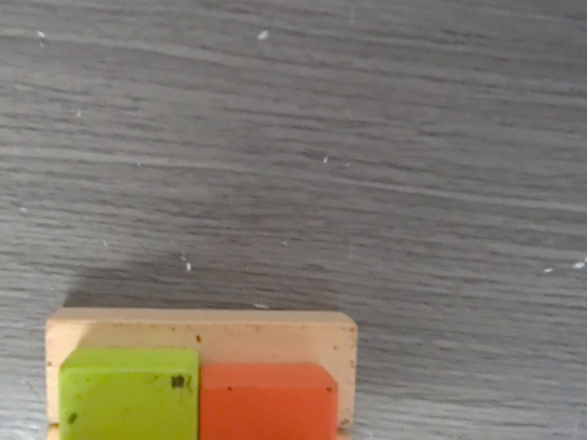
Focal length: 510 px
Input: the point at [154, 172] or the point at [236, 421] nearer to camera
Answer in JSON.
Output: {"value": "point at [236, 421]"}
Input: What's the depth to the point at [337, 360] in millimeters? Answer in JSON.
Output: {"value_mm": 122}
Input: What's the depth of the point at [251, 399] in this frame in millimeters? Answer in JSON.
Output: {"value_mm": 101}
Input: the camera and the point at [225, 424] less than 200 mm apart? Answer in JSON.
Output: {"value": true}
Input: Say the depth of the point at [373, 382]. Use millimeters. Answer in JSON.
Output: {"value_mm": 140}
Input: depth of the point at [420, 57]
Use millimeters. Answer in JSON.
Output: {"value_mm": 138}
